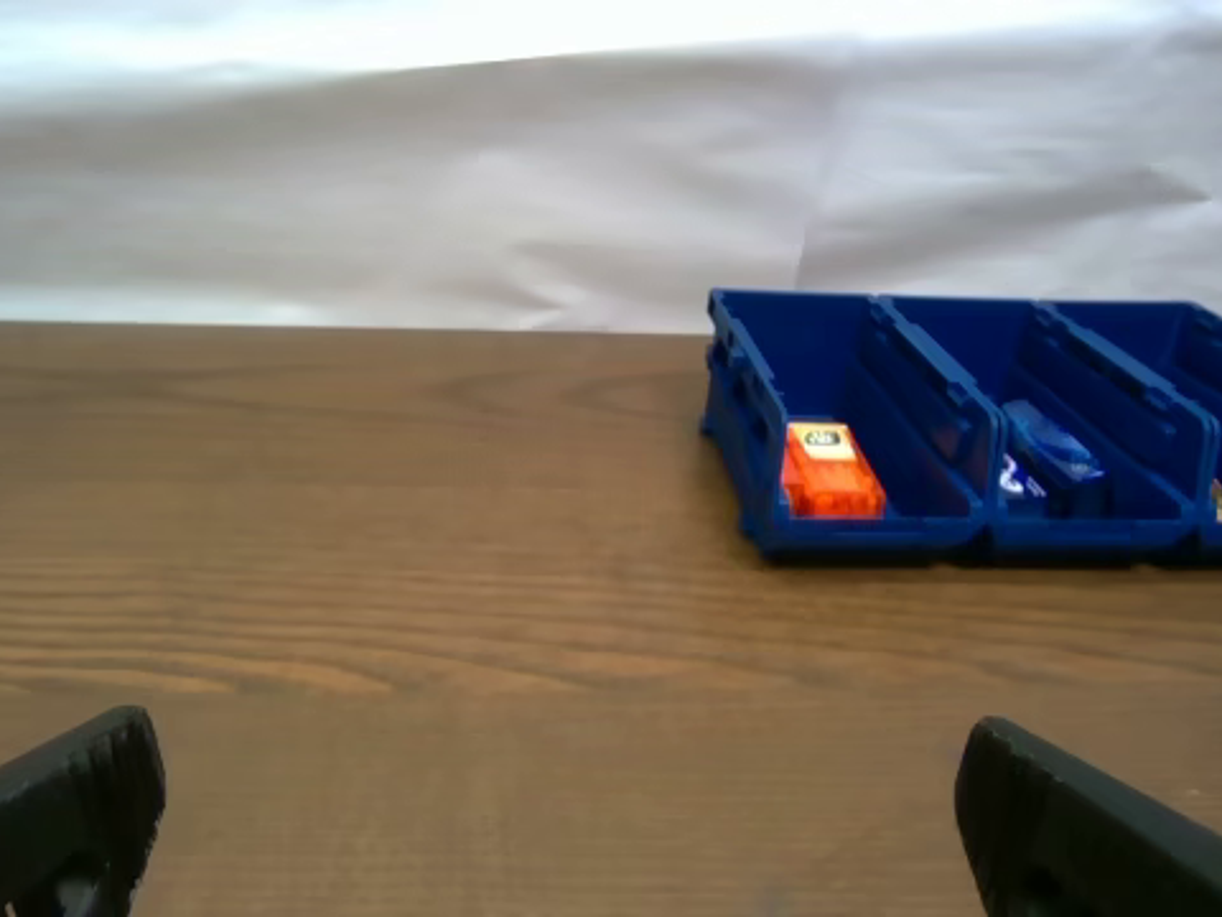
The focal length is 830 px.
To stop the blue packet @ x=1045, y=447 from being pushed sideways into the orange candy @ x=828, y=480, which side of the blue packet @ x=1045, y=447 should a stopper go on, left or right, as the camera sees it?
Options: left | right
left
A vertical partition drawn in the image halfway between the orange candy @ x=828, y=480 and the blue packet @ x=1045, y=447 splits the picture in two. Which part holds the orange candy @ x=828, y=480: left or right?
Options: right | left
left
